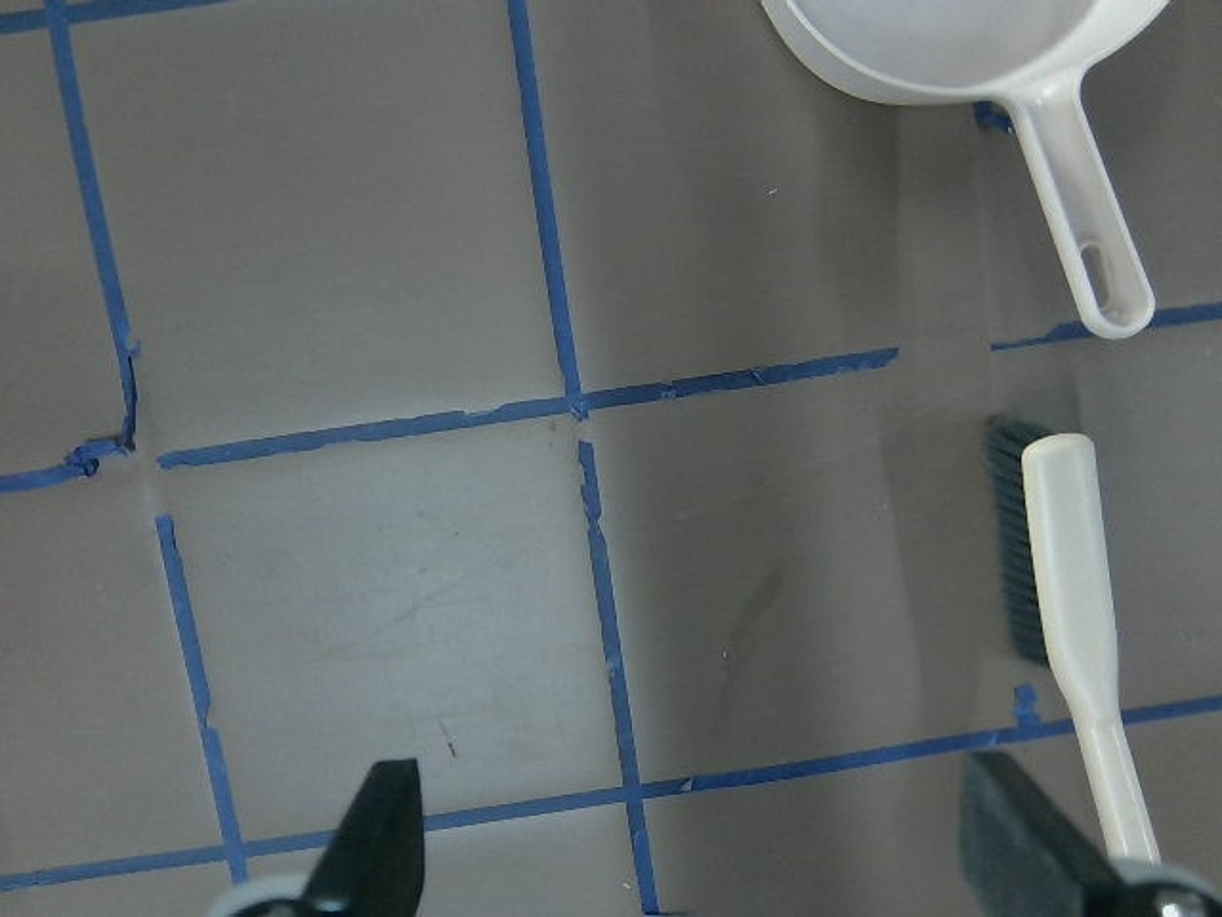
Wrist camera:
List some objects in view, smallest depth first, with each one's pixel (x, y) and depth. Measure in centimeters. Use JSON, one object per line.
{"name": "white brush", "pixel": [1062, 497], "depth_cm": 45.6}
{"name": "white pan", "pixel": [1030, 58], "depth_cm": 47.7}

